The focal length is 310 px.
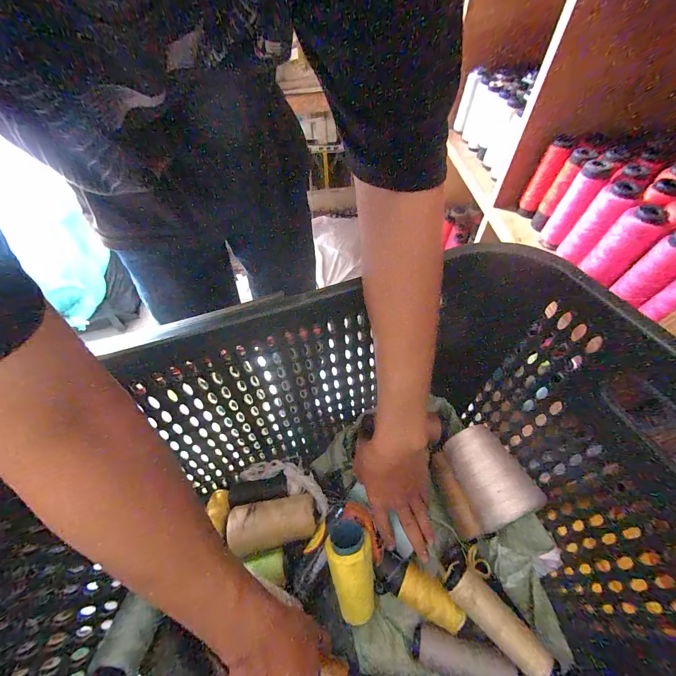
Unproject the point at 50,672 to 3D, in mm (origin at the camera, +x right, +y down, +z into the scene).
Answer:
(-243, 283, 258)

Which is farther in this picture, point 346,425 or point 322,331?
point 346,425

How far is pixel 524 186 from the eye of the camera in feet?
1.605

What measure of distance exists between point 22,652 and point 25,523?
0.093 m

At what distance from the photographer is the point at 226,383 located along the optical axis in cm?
34.7

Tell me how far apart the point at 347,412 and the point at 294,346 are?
17.7 centimetres

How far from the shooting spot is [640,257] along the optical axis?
0.342 meters

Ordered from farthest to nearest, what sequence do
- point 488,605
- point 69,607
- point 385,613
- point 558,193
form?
1. point 558,193
2. point 385,613
3. point 488,605
4. point 69,607

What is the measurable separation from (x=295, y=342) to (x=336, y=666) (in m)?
0.360

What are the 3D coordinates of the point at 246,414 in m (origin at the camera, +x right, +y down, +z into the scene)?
(-0.119, 0.099, 0.395)

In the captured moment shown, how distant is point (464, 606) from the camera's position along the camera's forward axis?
0.339 meters

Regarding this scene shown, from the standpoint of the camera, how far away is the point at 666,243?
0.312 meters

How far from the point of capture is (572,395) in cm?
30.5

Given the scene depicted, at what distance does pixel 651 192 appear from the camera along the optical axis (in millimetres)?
365

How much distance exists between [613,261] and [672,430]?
220 millimetres

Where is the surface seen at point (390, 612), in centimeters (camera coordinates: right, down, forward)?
(6.6, 34.2, 38.1)

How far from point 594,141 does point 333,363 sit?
44.7 cm

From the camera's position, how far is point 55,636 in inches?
10.53

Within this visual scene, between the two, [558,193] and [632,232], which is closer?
[632,232]

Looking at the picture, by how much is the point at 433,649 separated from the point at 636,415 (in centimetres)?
33.6

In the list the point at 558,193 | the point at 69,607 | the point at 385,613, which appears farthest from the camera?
the point at 558,193

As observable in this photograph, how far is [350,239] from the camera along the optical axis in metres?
1.068
